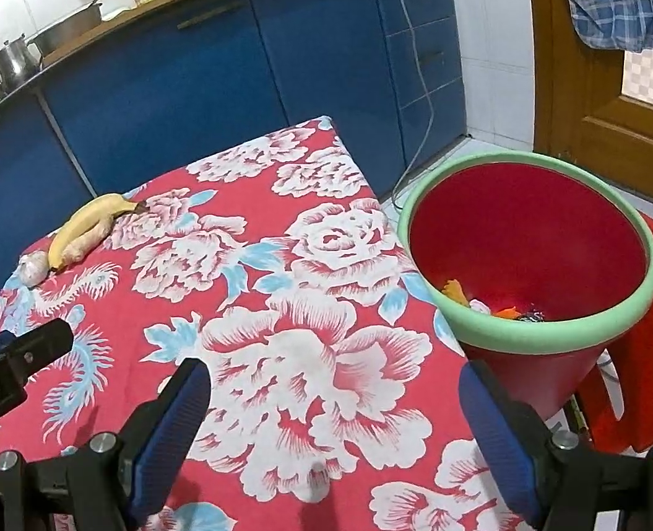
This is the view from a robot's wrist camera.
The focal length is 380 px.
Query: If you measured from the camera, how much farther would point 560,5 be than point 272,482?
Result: 58 cm
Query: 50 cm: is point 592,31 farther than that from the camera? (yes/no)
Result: yes
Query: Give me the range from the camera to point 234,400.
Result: 23 cm
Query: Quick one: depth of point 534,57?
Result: 96 cm
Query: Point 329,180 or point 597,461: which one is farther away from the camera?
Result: point 329,180
